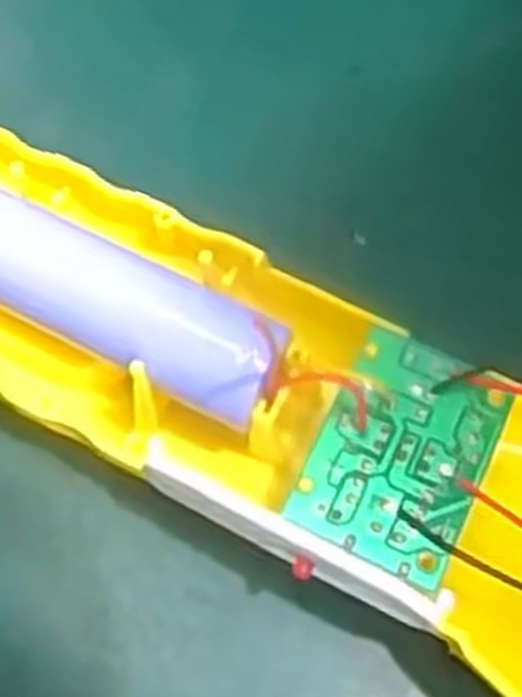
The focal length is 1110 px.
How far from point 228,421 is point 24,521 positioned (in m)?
0.044

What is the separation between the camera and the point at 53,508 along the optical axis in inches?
7.87

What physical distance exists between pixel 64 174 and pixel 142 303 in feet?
0.111

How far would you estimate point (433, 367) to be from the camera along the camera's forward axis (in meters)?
0.182

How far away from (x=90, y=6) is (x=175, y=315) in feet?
0.316

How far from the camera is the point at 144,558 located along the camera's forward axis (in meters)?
0.199

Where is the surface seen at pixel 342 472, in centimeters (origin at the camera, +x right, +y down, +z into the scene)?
(1.3, 1.9, 17.6)

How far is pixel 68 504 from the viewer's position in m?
0.200

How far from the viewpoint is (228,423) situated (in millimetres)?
181

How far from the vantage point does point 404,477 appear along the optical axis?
0.176 metres

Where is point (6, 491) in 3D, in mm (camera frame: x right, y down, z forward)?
(-44, 24, 201)

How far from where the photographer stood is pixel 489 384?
0.180m

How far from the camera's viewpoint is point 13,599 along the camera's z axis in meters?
0.197

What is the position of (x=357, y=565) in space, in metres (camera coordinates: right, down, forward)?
(0.014, 0.030, 0.164)

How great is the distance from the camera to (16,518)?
199 millimetres
